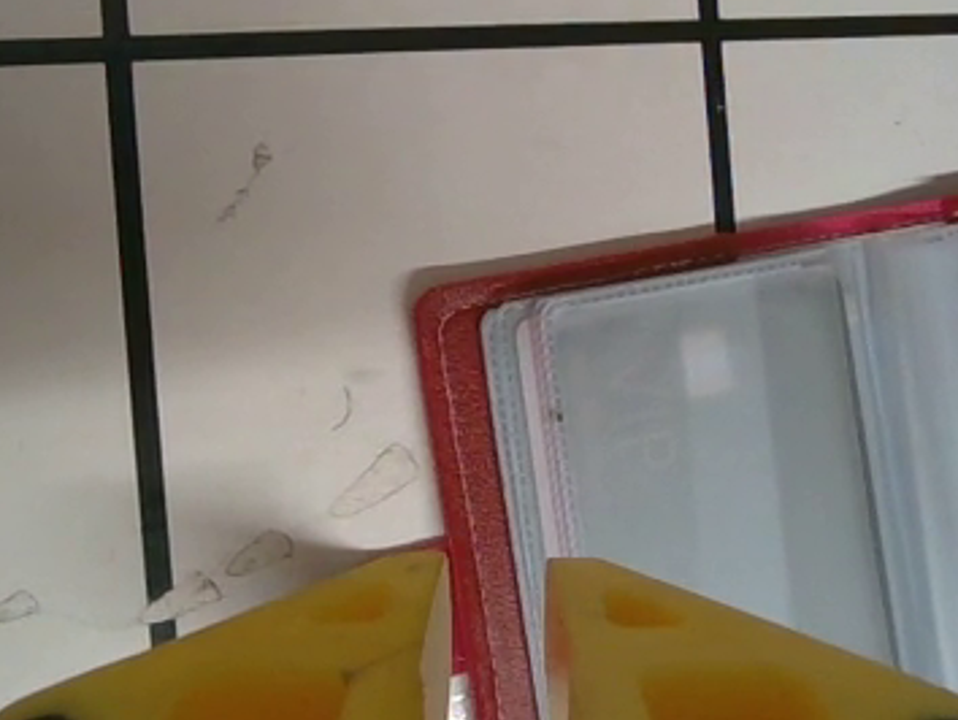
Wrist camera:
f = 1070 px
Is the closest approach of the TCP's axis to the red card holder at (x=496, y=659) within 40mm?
No

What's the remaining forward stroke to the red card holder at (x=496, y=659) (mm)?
54mm

